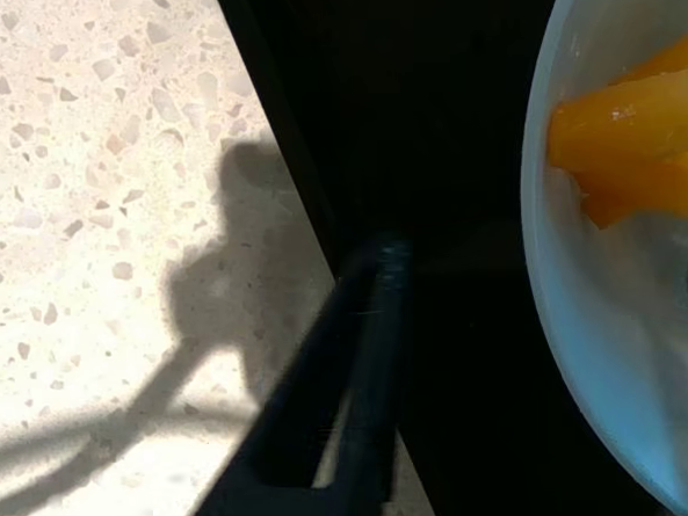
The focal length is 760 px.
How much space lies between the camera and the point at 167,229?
0.550ft

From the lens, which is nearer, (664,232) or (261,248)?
(664,232)

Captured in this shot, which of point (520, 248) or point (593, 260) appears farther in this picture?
point (520, 248)

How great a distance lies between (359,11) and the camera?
140mm

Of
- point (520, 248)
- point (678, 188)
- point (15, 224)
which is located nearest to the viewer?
point (678, 188)

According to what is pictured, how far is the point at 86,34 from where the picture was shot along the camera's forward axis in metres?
0.159

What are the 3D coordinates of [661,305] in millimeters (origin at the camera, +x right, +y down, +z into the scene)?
(49, 7, 110)

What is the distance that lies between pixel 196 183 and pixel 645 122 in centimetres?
9.6

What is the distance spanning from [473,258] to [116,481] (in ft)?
0.337

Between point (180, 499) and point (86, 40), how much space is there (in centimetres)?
10.4

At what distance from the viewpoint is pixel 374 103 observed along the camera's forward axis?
14.4cm

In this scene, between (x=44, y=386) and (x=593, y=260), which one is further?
(x=44, y=386)

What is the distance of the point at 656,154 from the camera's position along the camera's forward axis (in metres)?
0.099

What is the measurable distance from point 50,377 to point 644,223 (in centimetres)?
13.6

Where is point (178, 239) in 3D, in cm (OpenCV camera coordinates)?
(-3.3, -0.4, 16.8)

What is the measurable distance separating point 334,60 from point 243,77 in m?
0.022

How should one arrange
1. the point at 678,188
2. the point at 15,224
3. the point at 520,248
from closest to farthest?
1. the point at 678,188
2. the point at 520,248
3. the point at 15,224

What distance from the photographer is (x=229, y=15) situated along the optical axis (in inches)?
5.72

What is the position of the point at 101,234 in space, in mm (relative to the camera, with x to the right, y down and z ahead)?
(-49, -5, 171)

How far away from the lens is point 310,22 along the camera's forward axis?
142 mm

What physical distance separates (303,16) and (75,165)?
2.29 inches

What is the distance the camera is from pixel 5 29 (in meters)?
0.162

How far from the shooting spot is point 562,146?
0.098 metres
